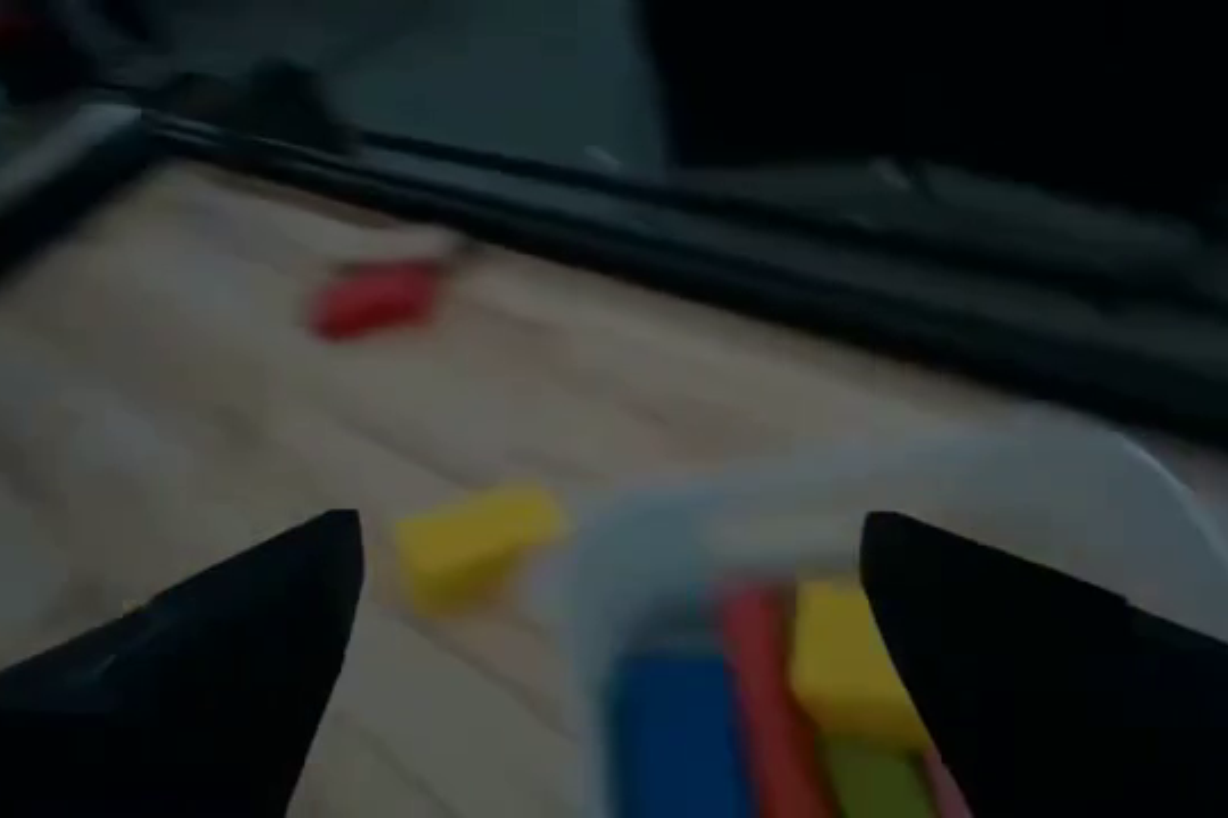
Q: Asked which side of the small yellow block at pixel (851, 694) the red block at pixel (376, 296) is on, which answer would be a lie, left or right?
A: right
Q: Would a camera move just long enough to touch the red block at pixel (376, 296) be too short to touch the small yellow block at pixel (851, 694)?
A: no
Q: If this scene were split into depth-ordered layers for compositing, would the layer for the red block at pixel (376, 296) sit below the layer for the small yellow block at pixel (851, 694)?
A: yes
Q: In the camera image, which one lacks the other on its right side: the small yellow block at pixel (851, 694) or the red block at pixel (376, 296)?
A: the small yellow block
